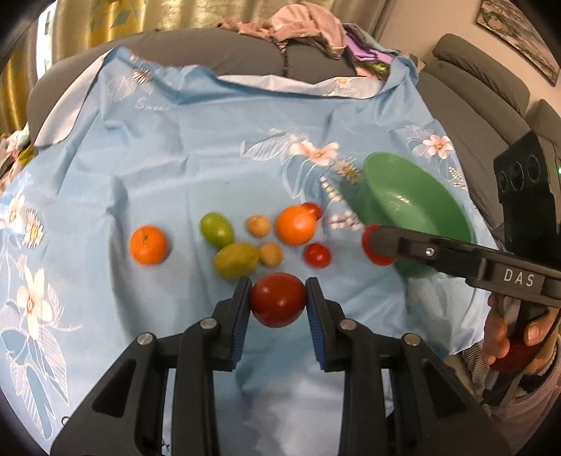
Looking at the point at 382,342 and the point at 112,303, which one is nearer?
the point at 382,342

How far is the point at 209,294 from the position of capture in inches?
7.75

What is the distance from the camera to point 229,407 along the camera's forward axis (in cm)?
11.4

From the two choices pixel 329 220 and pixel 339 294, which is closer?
pixel 339 294

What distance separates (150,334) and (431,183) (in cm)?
42.0

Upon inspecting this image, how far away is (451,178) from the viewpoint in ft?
1.661

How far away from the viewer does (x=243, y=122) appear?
0.397 m

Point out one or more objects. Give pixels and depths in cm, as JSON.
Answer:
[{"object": "tomato", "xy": [277, 299], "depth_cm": 10.3}]

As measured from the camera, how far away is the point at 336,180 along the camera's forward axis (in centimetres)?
34.7

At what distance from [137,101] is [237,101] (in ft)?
0.834

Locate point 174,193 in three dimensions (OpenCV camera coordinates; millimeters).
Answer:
(-143, -48, 259)

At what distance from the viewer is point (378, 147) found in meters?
0.496

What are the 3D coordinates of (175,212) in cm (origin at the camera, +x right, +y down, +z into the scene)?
(-13.1, -2.1, 24.2)

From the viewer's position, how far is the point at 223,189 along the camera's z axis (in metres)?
0.283

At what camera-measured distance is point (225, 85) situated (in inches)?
17.41

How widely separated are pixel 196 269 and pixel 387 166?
320 millimetres

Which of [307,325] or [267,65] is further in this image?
[267,65]

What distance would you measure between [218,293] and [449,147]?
0.787m
